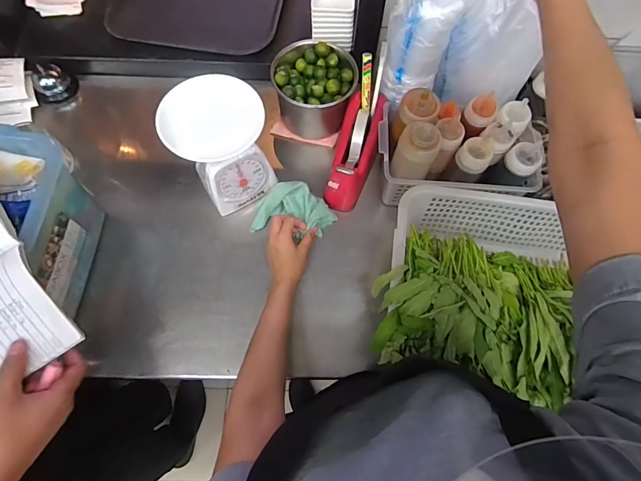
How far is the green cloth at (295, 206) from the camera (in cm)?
66.9
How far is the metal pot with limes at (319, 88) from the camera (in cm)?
70.9
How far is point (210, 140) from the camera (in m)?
0.561
